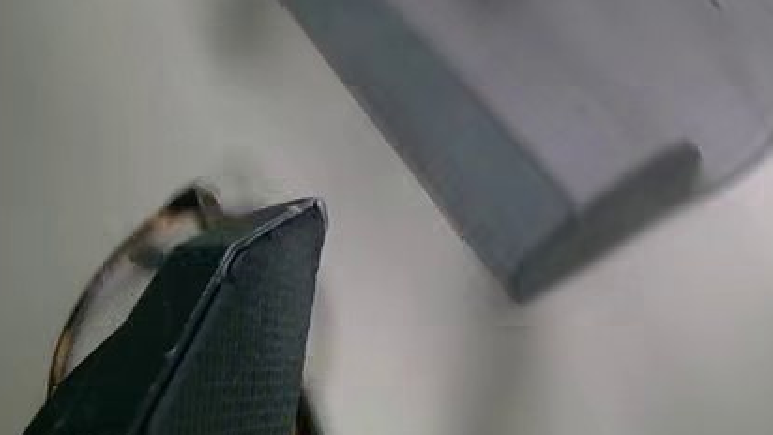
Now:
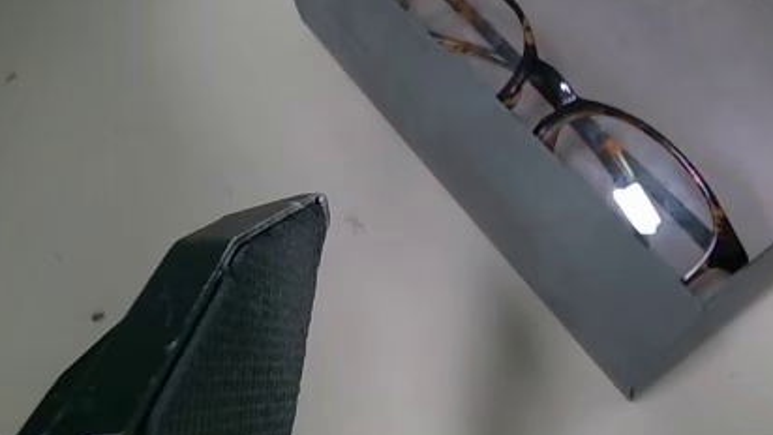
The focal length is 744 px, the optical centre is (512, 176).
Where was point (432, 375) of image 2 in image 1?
[339, 315]
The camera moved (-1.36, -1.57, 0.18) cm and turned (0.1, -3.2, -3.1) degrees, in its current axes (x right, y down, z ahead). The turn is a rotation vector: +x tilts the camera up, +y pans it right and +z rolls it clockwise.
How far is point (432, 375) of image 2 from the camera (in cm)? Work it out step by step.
Match in image 1: (339, 315)
Lens distortion: small
With the camera's turn undone = (339, 315) rotated by (-0.1, 3.2, 3.1) degrees = (375, 306)
Shift in y = 306 − 375 = -69 px
Pixels from centre = 306 − 176 = 130 px
Depth = (focal length × move down − pixels from centre × move ahead) / shift = (744 × (-1.57) − 130 × 0.18) / (-69) = (-1168.08 − 23.4) / (-69) = -1191.48 / (-69) = 17.3 cm
